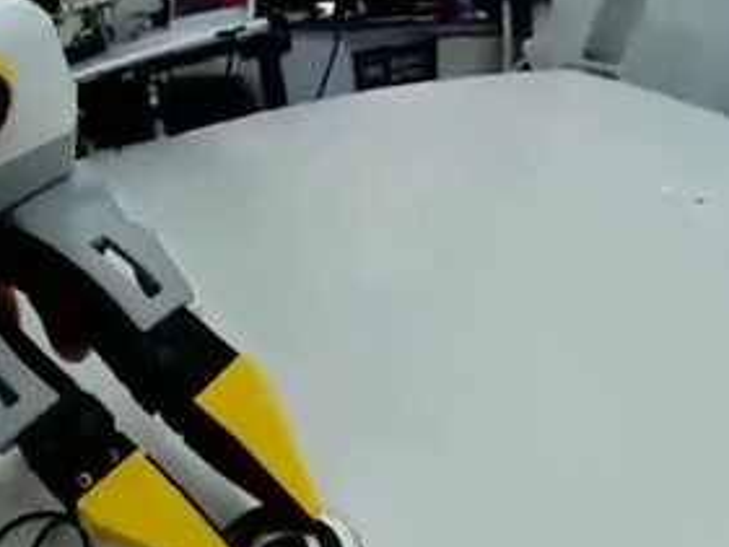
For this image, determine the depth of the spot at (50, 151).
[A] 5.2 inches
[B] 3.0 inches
[A] 5.2 inches
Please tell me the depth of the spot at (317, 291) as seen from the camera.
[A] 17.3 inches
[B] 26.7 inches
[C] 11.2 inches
[C] 11.2 inches
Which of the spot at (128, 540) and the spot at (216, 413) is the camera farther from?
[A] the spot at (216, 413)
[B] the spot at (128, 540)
[A] the spot at (216, 413)
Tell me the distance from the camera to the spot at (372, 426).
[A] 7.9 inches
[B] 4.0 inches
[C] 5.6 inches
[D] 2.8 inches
[A] 7.9 inches
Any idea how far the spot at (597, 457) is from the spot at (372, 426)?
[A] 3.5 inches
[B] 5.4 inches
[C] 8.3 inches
[A] 3.5 inches
